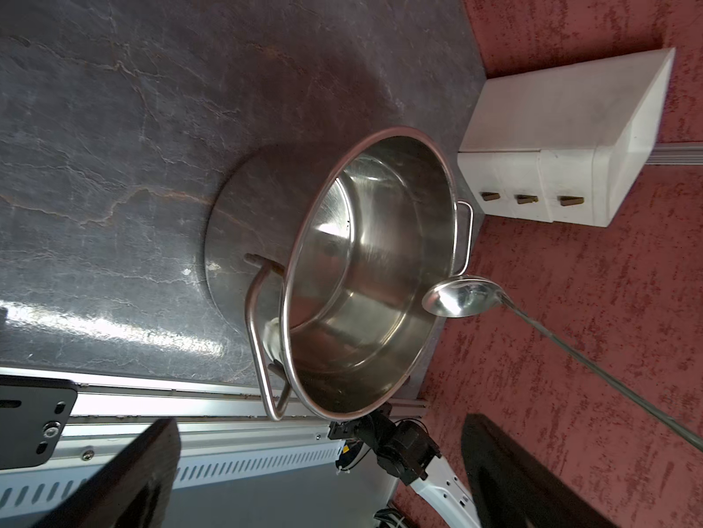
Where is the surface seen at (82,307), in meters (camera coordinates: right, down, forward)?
(-0.242, 0.037, 0.241)

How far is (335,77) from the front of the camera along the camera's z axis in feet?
1.284

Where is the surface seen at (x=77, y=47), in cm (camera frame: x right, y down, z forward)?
(-21.1, -15.6, 20.5)

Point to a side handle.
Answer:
[465,238]

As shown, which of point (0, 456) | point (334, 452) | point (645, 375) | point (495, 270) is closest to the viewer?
point (0, 456)

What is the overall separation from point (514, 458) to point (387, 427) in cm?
56.2

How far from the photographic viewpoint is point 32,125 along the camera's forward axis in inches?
7.69

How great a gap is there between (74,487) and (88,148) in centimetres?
30.5

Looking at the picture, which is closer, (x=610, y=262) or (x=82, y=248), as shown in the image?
(x=82, y=248)

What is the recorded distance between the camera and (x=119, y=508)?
64mm

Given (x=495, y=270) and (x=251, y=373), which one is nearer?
(x=251, y=373)

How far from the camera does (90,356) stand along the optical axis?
254 millimetres

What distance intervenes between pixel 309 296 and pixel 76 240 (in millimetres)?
280

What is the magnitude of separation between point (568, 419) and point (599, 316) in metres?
0.227

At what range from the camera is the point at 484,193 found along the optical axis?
2.480 feet

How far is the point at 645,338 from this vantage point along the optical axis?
27.06 inches

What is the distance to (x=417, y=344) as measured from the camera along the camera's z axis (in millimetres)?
383

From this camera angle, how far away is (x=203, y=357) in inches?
13.37
